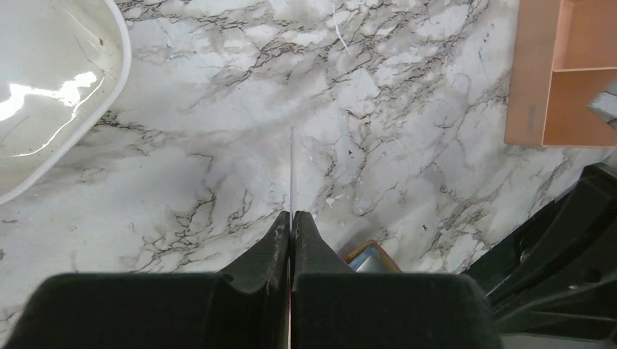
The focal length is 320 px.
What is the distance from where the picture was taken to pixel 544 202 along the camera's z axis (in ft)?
1.53

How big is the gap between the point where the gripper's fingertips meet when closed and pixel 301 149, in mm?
113

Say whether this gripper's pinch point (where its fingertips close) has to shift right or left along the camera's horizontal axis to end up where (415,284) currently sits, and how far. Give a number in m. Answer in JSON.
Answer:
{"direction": "right", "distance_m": 0.018}

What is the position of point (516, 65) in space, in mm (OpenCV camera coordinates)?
(239, -131, 363)

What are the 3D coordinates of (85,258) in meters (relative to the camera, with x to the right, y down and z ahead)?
(-0.142, 0.050, 0.195)

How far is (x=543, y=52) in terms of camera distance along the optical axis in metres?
0.34

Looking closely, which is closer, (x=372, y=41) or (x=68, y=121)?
(x=68, y=121)

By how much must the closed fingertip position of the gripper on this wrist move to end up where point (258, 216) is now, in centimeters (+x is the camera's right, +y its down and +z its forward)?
(-3.4, 1.1, 9.8)

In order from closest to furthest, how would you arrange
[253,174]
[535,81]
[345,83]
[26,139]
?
[26,139] → [253,174] → [345,83] → [535,81]

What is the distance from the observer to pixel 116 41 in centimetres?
18.2

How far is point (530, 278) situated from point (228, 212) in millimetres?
209

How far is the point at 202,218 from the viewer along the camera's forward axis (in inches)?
8.90

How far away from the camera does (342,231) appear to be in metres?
0.29

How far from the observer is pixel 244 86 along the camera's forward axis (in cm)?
22.3

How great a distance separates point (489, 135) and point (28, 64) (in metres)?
0.41

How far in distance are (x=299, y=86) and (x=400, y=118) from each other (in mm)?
110

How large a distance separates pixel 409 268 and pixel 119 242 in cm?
27.8

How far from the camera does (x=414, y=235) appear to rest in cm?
33.9

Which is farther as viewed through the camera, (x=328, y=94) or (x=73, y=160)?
(x=328, y=94)

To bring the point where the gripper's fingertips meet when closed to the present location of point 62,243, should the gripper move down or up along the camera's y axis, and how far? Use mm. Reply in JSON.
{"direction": "down", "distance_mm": 21}

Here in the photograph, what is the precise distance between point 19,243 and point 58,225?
2.0 cm

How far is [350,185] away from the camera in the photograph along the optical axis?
0.28 meters

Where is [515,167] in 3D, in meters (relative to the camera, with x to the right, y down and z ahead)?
(0.268, -0.014, 0.411)

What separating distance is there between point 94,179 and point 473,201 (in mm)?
380

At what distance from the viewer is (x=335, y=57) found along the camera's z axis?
25.4 cm

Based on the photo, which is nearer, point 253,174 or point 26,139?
point 26,139

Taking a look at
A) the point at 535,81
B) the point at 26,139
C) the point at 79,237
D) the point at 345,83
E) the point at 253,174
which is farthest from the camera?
the point at 535,81
